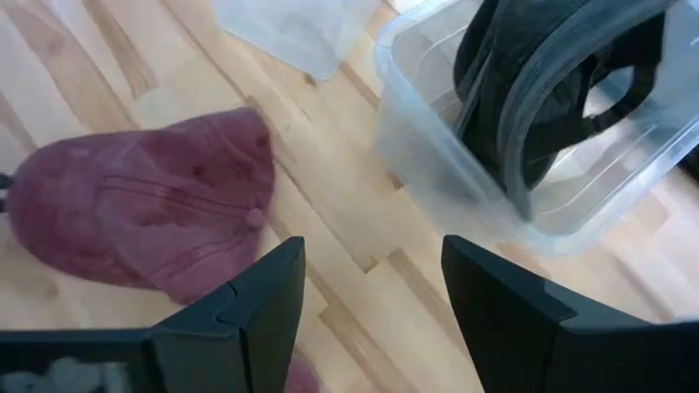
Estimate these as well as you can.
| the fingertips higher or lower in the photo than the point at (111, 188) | Lower. |
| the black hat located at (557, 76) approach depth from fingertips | 10 centimetres. |
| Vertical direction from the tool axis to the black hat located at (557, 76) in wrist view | Up. |
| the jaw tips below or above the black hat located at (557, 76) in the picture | Below. |
